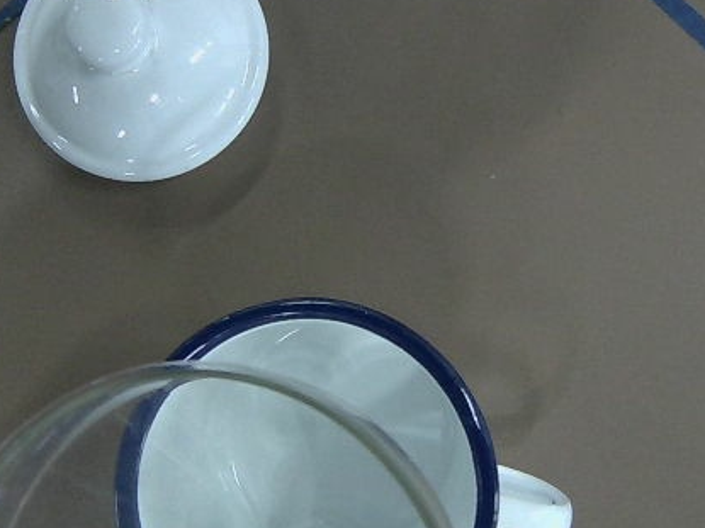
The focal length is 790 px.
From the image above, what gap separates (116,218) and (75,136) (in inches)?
1.51

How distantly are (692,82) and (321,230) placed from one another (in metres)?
0.169

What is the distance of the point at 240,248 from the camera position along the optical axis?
34.1 centimetres

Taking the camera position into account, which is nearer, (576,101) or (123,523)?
(123,523)

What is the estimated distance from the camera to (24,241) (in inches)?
13.83

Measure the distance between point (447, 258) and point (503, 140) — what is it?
0.184ft

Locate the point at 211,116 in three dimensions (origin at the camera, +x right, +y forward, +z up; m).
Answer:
(-0.058, 0.326, 0.061)

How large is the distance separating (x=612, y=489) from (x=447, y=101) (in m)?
0.175

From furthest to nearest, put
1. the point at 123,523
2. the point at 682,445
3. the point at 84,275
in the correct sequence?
the point at 84,275 > the point at 682,445 > the point at 123,523

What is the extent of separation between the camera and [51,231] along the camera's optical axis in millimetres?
350

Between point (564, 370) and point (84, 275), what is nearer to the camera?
point (564, 370)

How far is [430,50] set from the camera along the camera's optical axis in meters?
0.334

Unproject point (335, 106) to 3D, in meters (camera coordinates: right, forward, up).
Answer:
(-0.007, 0.339, 0.068)

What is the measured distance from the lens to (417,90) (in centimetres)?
33.4

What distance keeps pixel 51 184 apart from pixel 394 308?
0.520ft

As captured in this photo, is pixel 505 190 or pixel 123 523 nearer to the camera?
pixel 123 523

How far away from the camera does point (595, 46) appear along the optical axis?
0.326 meters

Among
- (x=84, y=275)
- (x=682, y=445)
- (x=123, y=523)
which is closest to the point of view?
(x=123, y=523)

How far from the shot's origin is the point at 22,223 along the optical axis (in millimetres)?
352

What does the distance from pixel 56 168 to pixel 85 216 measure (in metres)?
0.025

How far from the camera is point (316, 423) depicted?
0.733ft

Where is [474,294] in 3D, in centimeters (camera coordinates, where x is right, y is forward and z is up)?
(5.1, 32.9, -1.3)

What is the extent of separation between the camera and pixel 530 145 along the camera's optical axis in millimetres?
328
